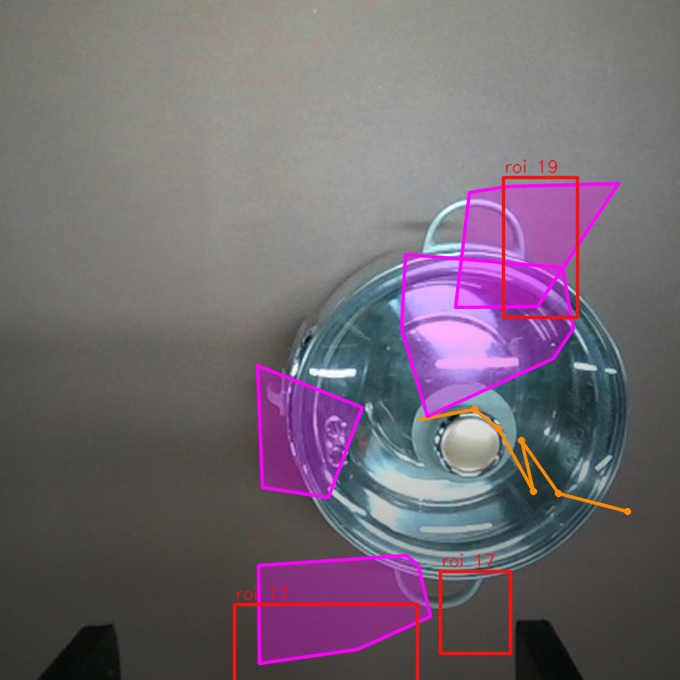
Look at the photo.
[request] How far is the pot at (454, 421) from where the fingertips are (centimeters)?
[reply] approximately 29 cm
